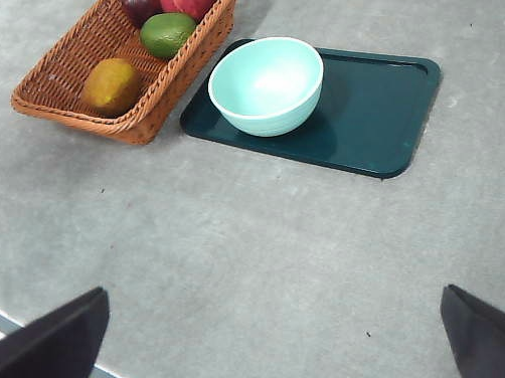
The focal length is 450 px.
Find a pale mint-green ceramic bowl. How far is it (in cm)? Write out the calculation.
Position in the image: (265, 84)
Endpoints: (208, 86), (320, 86)
Apparent size = 320 − 208 = 112 px
Actual size ≈ 11.6 cm
Distance = focal length × actual size ÷ apparent size = 450 × 11.6 ÷ 112 = 46.6 cm
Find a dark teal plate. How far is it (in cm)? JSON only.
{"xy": [363, 128], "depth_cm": 47.1}
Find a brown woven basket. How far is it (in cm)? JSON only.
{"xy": [48, 92], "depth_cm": 56.4}
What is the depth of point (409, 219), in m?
0.41
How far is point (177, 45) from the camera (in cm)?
55.2
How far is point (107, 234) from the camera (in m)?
0.47
